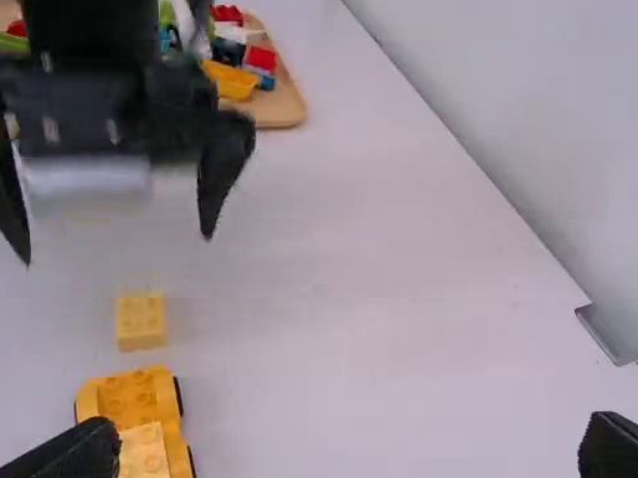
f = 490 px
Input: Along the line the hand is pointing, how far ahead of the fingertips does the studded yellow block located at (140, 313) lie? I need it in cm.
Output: 22.5 centimeters
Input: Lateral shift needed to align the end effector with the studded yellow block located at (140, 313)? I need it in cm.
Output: Left by 15.1 centimeters
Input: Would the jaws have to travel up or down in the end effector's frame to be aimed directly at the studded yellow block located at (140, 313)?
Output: Down
